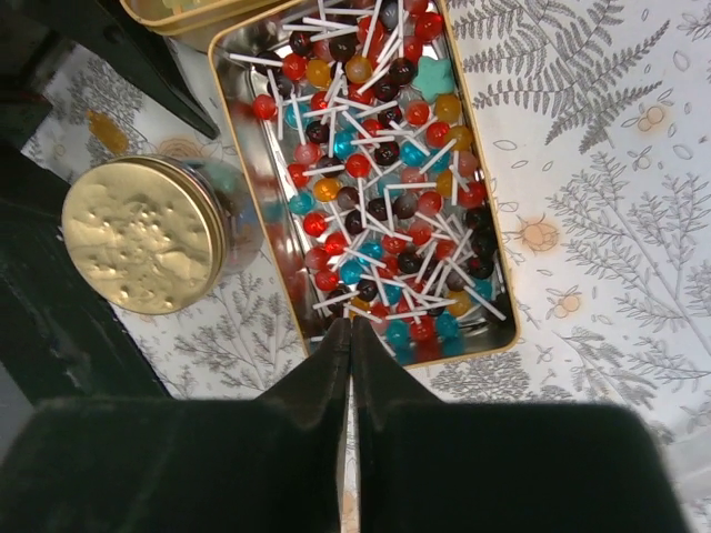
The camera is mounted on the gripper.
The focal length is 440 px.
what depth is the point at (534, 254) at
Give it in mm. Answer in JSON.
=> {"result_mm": 254}
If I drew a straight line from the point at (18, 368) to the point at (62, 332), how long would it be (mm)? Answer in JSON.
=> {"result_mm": 59}
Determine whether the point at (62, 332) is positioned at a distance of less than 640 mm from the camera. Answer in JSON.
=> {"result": true}
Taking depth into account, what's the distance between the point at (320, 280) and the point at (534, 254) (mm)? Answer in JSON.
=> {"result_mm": 127}
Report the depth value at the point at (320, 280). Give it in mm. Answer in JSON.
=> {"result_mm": 265}
